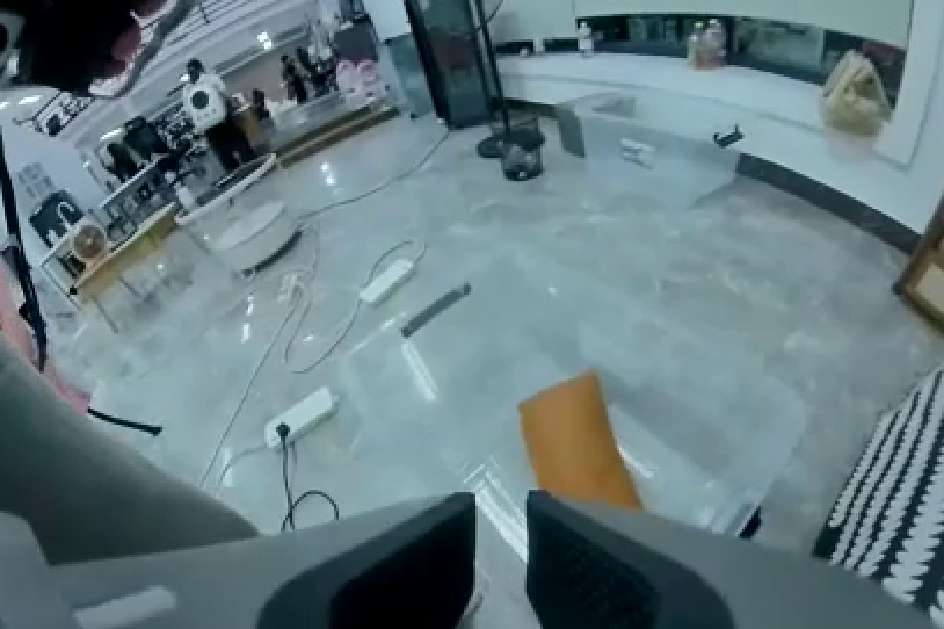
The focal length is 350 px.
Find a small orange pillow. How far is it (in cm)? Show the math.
Position in the image: (564, 421)
Edges: (534, 466), (613, 439)
Size in the image = sqrt((613 - 534)^2 + (466 - 439)^2) = 83 px
True size ≈ 15.5 cm
Depth = focal length * true size / size in the image = 350 * 15.5 / 83 = 65.4 cm
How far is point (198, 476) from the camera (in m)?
0.86
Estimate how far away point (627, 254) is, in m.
1.08
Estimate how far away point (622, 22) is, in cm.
153.6
